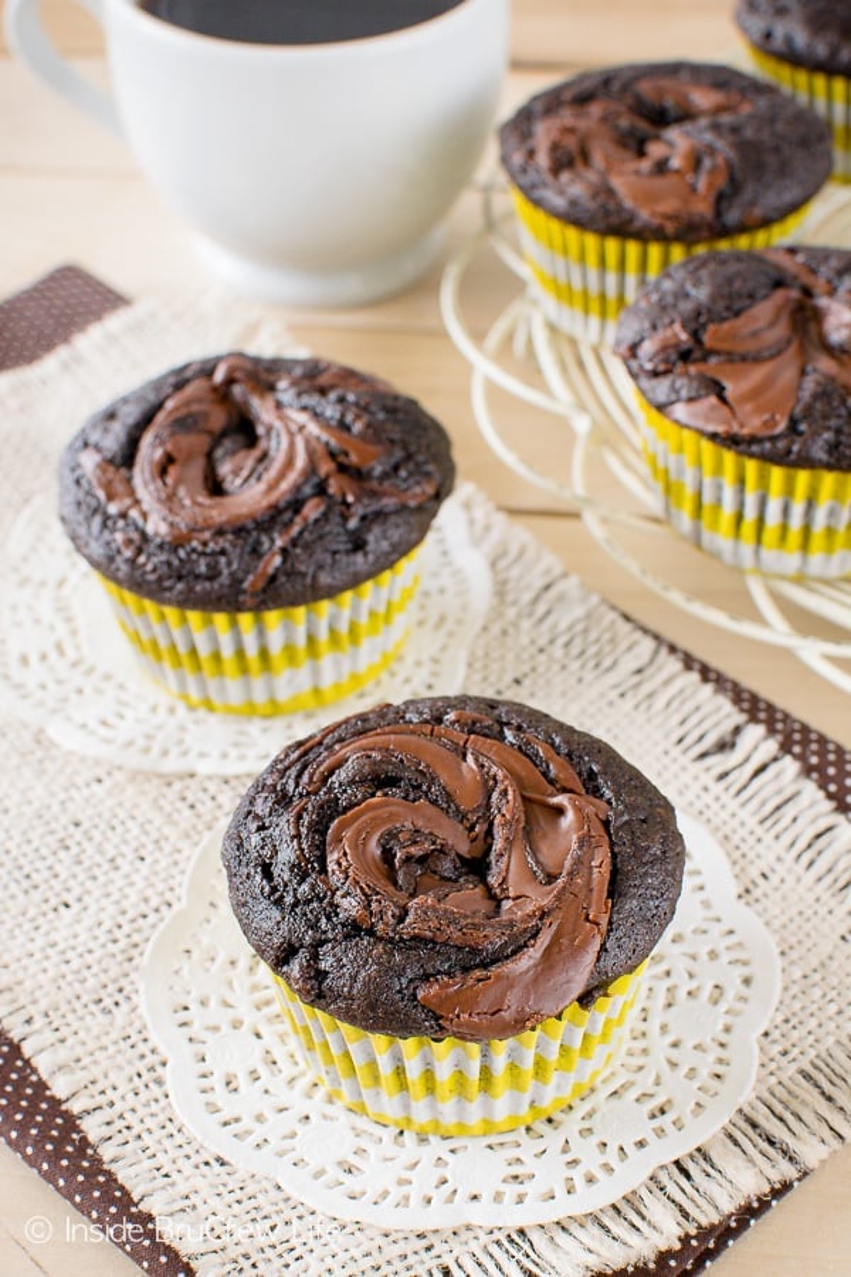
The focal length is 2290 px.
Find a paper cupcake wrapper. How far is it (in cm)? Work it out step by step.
Pixel: (464, 1066)
Edge pixels: (311, 1071), (612, 1057)
Size in pixels = sqrt((612 - 311)**2 + (1071 - 1057)**2) = 301 px
Actual size ~ 5.0 cm
Distance = focal length * actual size / size in pixels = 2290 * 5.0 / 301 = 38.0 cm
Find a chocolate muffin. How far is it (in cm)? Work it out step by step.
Pixel: (453, 897)
Edge pixels: (227, 876), (670, 914)
Size in pixels = sqrt((670 - 227)**2 + (914 - 876)**2) = 445 px
Actual size ~ 7.3 cm
Distance = focal length * actual size / size in pixels = 2290 * 7.3 / 445 = 37.6 cm
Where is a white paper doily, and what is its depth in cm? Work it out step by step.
Pixel: (465, 1172)
Edge pixels: (170, 1081), (755, 1059)
Size in pixels = sqrt((755 - 170)**2 + (1081 - 1059)**2) = 585 px
Actual size ~ 10.0 cm
Distance = focal length * actual size / size in pixels = 2290 * 10.0 / 585 = 39.1 cm
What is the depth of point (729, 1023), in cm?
39.6
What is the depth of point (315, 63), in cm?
49.4
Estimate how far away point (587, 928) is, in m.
0.366
